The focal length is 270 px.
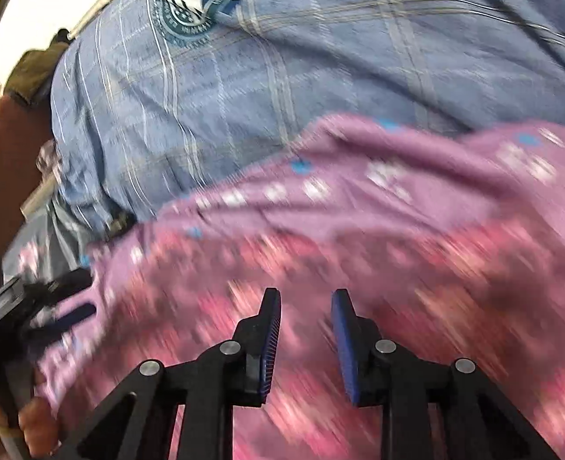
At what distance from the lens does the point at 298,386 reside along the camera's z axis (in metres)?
0.14

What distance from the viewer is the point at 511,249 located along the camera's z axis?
13.0cm

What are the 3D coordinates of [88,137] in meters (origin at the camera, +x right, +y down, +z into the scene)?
(-0.383, -0.176, 0.404)

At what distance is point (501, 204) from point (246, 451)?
247 millimetres

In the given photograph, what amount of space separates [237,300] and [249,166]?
0.17m

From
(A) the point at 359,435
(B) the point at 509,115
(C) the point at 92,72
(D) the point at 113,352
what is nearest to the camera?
(A) the point at 359,435

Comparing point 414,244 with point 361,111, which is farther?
point 361,111

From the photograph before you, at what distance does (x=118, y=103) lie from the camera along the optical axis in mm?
358

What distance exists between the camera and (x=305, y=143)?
0.29 meters

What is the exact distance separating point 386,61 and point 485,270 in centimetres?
21.5

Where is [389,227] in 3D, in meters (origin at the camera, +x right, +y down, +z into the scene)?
(0.090, -0.002, 0.216)

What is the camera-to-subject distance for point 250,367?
0.08 meters

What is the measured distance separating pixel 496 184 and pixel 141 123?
17.95 inches

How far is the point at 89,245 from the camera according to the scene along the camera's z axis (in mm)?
425

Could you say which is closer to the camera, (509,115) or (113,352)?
(509,115)

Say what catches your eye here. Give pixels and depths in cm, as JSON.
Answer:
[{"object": "garment", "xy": [427, 299], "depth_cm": 14.8}]

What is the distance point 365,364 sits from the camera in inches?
2.95

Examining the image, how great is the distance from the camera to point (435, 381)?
0.06 meters
